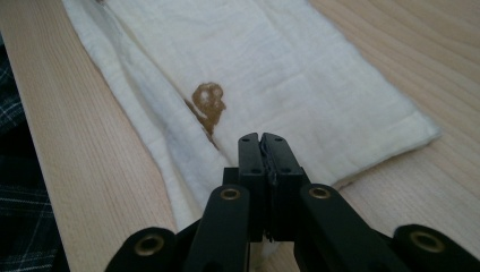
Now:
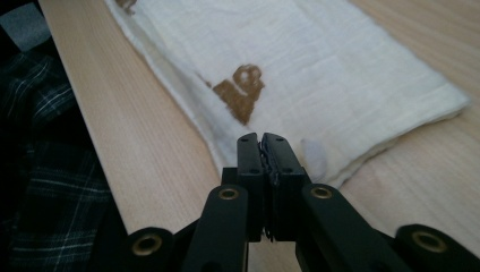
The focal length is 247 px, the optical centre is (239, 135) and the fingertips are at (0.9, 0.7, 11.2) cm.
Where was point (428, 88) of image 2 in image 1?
[395, 117]
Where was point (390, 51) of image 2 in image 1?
[359, 72]
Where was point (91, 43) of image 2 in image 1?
[45, 51]
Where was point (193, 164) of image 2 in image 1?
[146, 195]
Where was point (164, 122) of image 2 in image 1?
[119, 145]
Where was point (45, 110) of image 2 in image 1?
[1, 121]
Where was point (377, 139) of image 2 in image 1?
[340, 175]
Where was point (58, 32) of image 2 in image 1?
[10, 37]
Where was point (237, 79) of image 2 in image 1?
[196, 100]
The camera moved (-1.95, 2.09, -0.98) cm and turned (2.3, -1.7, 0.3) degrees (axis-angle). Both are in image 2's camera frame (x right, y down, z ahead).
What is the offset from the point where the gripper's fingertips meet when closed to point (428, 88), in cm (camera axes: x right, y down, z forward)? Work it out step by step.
In image 1: (395, 117)
Lens distortion: small
Corrected for the turn = (395, 117) rotated by (-2.3, 1.7, -0.3) degrees = (405, 126)
Disparity in y = 126 - 88 = 38 px
Pixels from centre = 126 - 135 = -9 px
Depth = (focal length * move down - pixels from centre * move ahead) / disparity = (247 * 2.09 - (-9) * (-0.98)) / 38 = (516.23 - 8.82) / 38 = 507.41 / 38 = 13.4 cm
Right of the camera = (x - centre x) * depth / focal length = (428 - 239) * 13.4 / 247 = 10.3 cm
Down from the camera = (y - centre y) * depth / focal length = (88 - 135) * 13.4 / 247 = -2.5 cm
Offset = (right, down, depth) - fingertips = (10.3, -2.5, 13.4) - (0.9, 0.7, 11.2) = (9.4, -3.2, 2.2) cm
Would the fingertips close on that exact spot? no
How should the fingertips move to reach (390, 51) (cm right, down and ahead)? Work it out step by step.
In image 1: (359, 72)
Lens distortion: small
Corrected for the turn = (359, 72) rotated by (-2.3, 1.7, -0.3) degrees = (367, 81)
Disparity in y = 81 - 51 = 30 px
Pixels from centre = 81 - 135 = -54 px
Depth = (focal length * move down - pixels from centre * move ahead) / disparity = (247 * 2.09 - (-54) * (-0.98)) / 30 = (516.23 - 52.92) / 30 = 463.31 / 30 = 15.4 cm
Right of the camera = (x - centre x) * depth / focal length = (390 - 239) * 15.4 / 247 = 9.4 cm
Down from the camera = (y - centre y) * depth / focal length = (51 - 135) * 15.4 / 247 = -5.2 cm
Offset = (right, down, depth) - fingertips = (9.4, -5.2, 15.4) - (0.9, 0.7, 11.2) = (8.5, -5.9, 4.2) cm
Would the fingertips close on that exact spot? no
